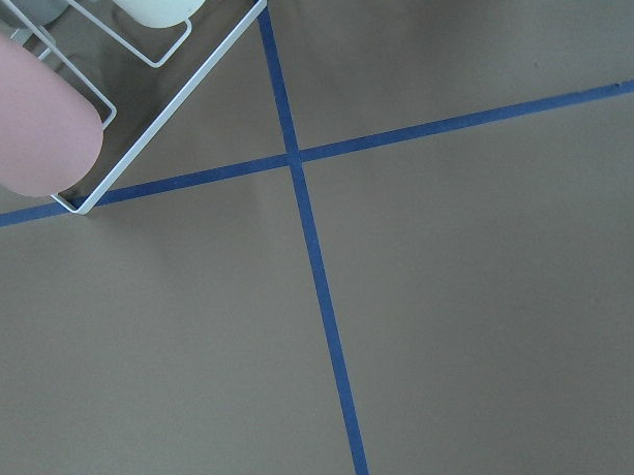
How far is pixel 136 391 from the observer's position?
371 mm

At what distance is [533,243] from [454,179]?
8.0 centimetres

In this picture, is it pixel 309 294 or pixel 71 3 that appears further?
pixel 309 294

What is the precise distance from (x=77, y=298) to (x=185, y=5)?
232 millimetres

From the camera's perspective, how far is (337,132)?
380 mm

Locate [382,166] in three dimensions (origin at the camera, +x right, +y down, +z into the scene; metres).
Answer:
(0.051, -0.056, 0.379)

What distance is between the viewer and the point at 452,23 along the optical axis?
0.384 m

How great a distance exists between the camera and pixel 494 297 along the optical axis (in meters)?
0.376

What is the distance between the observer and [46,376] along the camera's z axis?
0.371m

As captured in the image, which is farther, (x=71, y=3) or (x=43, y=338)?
(x=43, y=338)

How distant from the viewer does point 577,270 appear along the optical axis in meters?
0.377

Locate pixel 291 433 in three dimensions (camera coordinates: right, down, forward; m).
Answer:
(-0.020, 0.151, 0.371)

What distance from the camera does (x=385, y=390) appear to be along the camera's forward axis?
37.3 centimetres

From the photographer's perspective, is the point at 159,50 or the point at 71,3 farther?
the point at 159,50

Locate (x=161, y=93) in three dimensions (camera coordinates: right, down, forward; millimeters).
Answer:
(-122, -114, 379)

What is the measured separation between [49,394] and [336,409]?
0.222 meters

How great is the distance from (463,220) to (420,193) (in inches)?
1.58

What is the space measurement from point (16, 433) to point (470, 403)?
1.152ft

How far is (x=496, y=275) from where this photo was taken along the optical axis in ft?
1.236

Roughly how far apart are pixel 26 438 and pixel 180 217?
20.7 cm

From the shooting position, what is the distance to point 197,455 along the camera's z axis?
369mm
